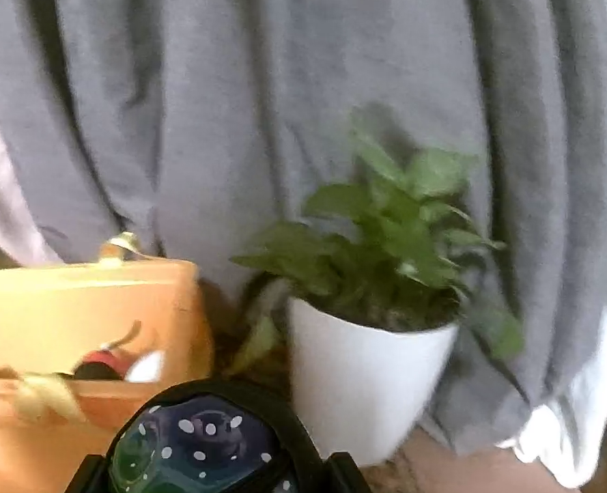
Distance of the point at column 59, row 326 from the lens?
Around 0.358 metres.
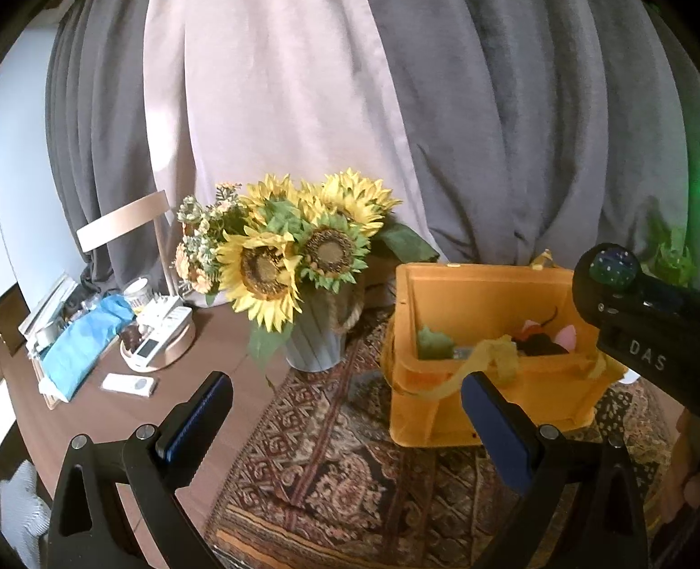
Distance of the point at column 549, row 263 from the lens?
Around 0.334 metres.
